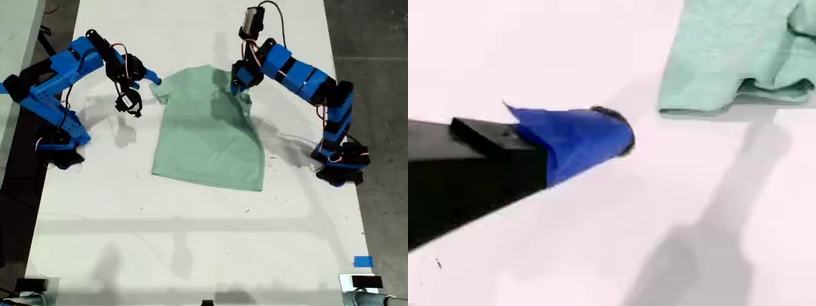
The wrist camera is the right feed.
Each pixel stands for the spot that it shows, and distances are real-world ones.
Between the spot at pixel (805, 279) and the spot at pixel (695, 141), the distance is 59 millimeters.
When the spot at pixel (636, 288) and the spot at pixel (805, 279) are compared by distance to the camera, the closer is the spot at pixel (805, 279).
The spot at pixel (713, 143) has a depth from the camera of 153 millimeters.
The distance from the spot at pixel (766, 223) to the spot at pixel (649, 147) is 56 millimeters.
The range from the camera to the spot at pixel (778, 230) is 128 millimeters.
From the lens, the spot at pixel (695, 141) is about 158 millimeters away.
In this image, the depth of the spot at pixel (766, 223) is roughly 131 millimeters.
